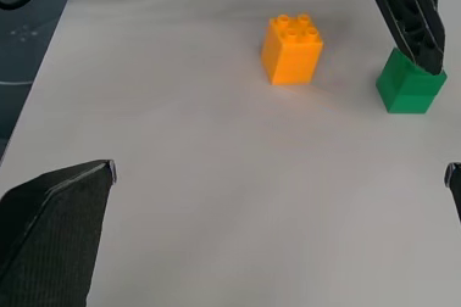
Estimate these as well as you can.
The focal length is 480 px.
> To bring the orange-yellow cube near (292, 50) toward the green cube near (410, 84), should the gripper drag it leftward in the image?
no
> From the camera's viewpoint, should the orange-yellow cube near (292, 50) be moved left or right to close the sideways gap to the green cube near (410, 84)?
right
